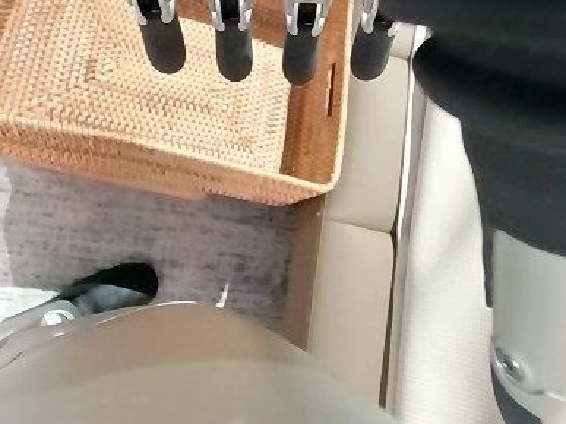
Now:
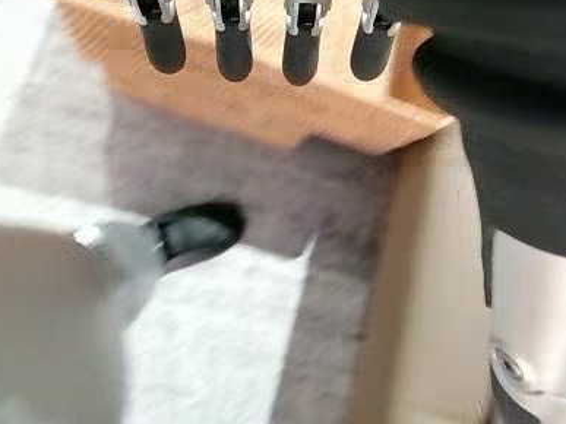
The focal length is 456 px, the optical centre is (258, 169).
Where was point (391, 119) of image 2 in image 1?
[280, 186]
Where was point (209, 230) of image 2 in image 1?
[122, 294]
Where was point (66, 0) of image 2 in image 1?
out of view
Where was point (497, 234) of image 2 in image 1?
on the gripper
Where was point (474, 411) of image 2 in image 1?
out of view
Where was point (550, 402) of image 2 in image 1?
on the gripper
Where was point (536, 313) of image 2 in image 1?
on the gripper
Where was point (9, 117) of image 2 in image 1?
out of view
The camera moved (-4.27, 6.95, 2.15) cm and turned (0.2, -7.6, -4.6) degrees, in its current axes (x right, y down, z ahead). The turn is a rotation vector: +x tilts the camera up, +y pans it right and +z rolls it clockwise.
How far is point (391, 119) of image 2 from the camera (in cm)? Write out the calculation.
Same point in image 1: (280, 186)
Lens distortion: small
Corrected for the turn = (280, 186) rotated by (-0.2, 7.6, 4.6) degrees = (340, 192)
Disparity in y = 192 − 119 = 73 px
Pixels from centre = 192 − 169 = 23 px
Depth = (focal length × move down − pixels from centre × move ahead) / disparity = (456 × 6.95 − 23 × 2.15) / 73 = (3169.2 − 49.45) / 73 = 3119.75 / 73 = 42.7 cm
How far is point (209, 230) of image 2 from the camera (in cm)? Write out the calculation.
Same point in image 1: (122, 294)
Lens distortion: small
Corrected for the turn = (122, 294) rotated by (-0.2, 7.6, 4.6) degrees = (176, 283)
Disparity in y = 283 − 230 = 53 px
Pixels from centre = 283 − 169 = 114 px
Depth = (focal length × move down − pixels from centre × move ahead) / disparity = (456 × 6.95 − 114 × 2.15) / 53 = (3169.2 − 245.1) / 53 = 2924.1 / 53 = 55.2 cm
